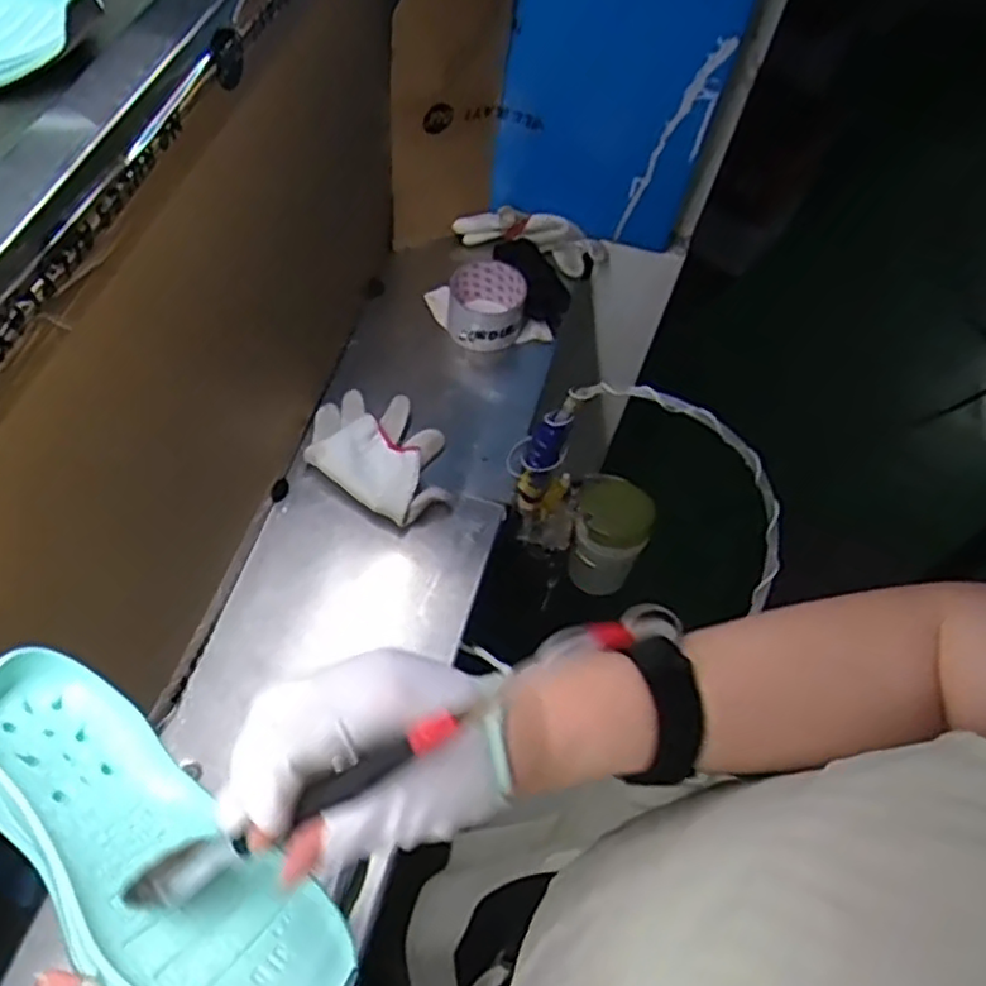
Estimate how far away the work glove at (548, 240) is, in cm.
92.7
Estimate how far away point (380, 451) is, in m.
0.755
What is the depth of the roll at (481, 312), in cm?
87.0
